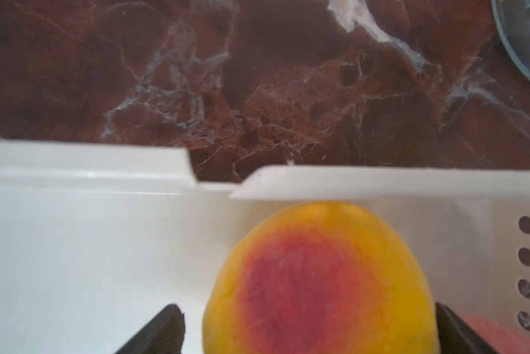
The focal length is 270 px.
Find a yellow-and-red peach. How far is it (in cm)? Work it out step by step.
Location: (319, 303)
Endpoints: (208, 301), (434, 301)
Size in pixels = 434 − 208 = 226 px
True size ≈ 6.3 cm
Depth = focal length × true size / size in pixels = 270 × 6.3 / 226 = 7.5 cm
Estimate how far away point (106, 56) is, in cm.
12.1
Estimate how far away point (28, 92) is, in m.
0.113
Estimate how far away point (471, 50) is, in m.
0.163
